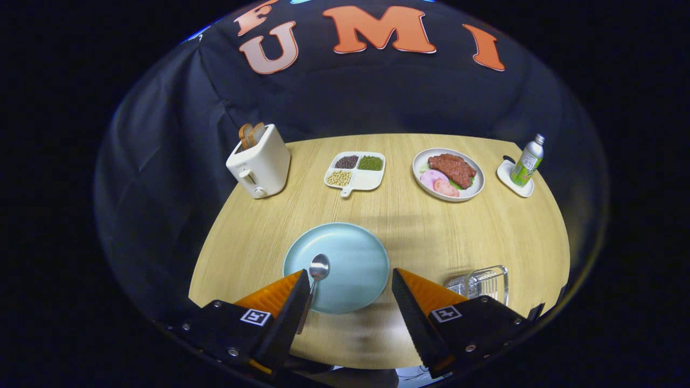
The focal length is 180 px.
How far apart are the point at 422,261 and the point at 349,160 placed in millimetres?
407

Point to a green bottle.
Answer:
(527, 161)

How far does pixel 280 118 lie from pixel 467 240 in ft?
2.964

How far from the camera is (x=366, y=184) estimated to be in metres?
0.467

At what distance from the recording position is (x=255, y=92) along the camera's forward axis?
58.8 cm

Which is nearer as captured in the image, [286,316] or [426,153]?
[286,316]

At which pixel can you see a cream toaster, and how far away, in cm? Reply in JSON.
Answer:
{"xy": [260, 161], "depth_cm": 40.5}

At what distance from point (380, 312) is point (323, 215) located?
29.0cm

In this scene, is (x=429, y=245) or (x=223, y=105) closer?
(x=429, y=245)

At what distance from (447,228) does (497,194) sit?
0.215 metres

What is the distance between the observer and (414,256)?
1.056ft

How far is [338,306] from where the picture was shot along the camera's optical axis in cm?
27.1

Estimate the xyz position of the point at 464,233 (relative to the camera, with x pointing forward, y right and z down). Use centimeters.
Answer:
(32.5, 25.2, 8.2)

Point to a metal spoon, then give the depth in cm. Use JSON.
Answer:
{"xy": [317, 269], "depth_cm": 32.8}

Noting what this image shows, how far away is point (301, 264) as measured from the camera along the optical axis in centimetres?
34.0

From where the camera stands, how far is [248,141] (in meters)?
0.405

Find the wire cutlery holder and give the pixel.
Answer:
(481, 283)

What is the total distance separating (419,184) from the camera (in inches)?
17.74

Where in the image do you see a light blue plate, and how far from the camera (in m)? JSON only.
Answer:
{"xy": [350, 258], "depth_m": 0.338}

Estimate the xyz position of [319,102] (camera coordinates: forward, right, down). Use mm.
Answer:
(627, -125, -474)

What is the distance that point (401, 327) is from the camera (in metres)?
0.226

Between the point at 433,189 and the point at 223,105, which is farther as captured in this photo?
the point at 223,105
